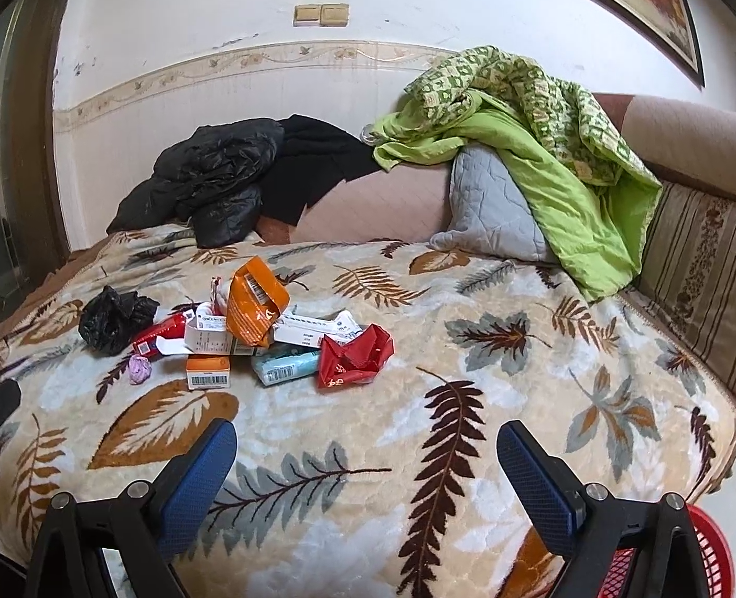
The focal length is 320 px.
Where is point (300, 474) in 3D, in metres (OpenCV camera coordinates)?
(-0.052, 0.133, 0.215)

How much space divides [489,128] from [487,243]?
1.026 ft

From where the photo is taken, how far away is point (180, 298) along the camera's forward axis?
1.508 ft

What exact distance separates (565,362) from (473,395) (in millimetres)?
153

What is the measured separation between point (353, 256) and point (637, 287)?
2.186 feet

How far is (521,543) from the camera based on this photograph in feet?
0.541

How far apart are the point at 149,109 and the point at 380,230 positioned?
92.2 centimetres

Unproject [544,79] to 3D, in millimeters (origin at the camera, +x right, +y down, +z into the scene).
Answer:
(462, -597, 614)

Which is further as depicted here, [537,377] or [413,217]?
[413,217]

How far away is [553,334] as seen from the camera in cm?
40.8

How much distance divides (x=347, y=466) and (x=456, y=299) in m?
0.299

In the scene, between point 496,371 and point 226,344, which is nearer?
point 226,344

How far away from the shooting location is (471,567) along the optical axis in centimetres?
15.5

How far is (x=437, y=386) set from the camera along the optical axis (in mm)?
314

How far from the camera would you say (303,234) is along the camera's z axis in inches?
29.71

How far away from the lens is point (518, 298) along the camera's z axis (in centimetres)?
49.8

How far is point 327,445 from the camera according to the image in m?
0.242

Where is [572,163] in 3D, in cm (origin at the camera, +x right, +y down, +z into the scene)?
(50.0, -34.7, 63.0)

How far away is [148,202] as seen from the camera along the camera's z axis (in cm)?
67.9

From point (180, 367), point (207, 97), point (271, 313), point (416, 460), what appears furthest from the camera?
point (207, 97)

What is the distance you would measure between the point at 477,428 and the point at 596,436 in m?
0.132

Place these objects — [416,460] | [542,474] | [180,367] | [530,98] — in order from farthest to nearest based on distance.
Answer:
[530,98] → [180,367] → [416,460] → [542,474]

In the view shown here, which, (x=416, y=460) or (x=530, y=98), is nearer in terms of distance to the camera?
(x=416, y=460)
